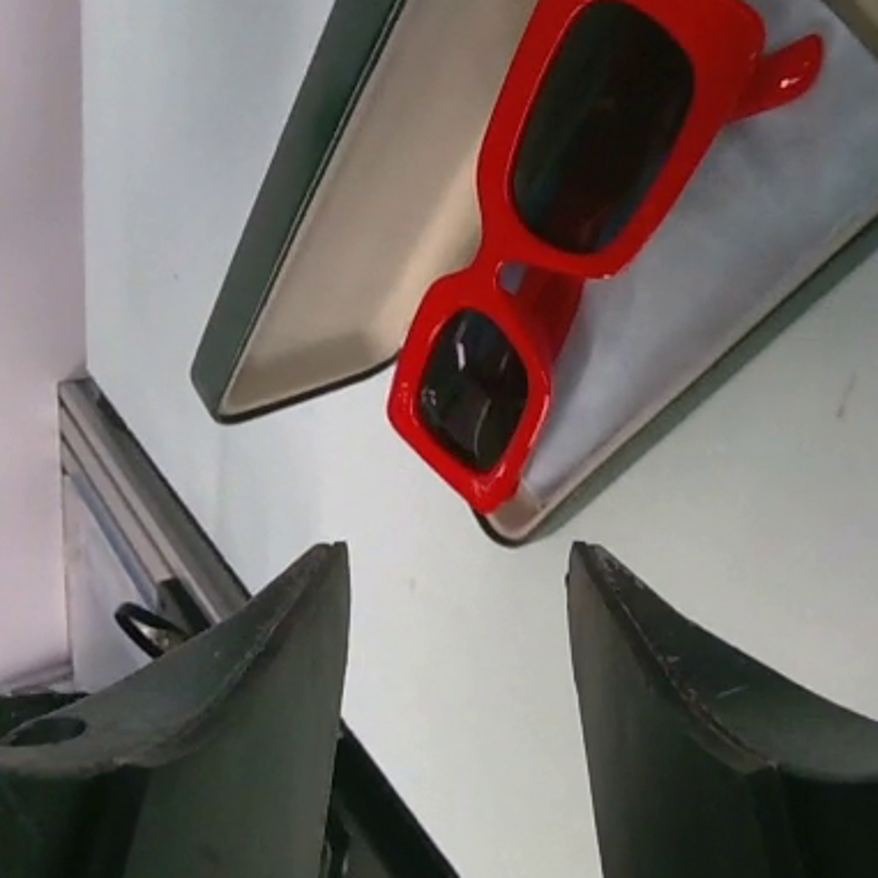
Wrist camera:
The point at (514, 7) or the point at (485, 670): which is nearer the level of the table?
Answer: point at (485, 670)
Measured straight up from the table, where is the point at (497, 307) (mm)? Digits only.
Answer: 32
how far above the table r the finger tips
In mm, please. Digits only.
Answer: 85
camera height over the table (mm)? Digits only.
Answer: 169
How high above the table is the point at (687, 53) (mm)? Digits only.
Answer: 29
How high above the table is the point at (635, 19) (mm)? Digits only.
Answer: 32
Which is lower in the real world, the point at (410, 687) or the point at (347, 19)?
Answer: point at (410, 687)
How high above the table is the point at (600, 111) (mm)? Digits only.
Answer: 30
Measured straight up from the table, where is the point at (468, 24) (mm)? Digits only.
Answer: 57
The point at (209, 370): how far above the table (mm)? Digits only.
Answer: 82
